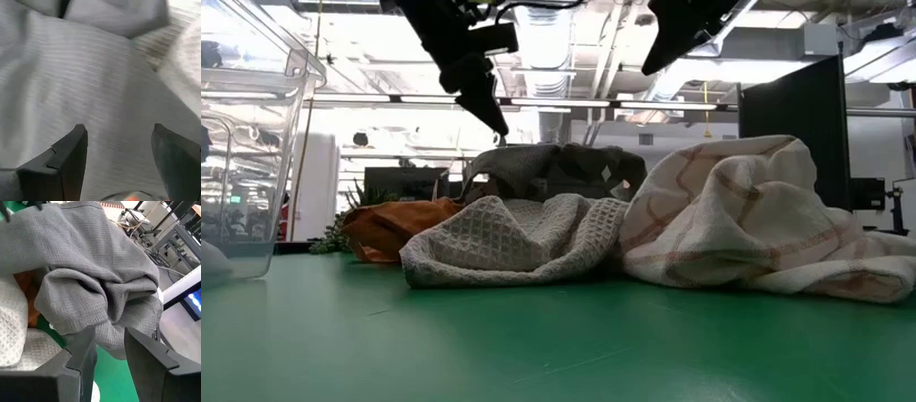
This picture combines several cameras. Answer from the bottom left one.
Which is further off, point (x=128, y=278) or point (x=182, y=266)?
point (x=182, y=266)
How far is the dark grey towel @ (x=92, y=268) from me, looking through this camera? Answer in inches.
10.4
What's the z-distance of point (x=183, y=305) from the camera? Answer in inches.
98.5
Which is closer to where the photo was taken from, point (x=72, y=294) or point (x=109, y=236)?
point (x=72, y=294)
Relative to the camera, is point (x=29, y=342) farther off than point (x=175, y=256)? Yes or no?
no
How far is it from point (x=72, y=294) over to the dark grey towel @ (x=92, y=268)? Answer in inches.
2.3
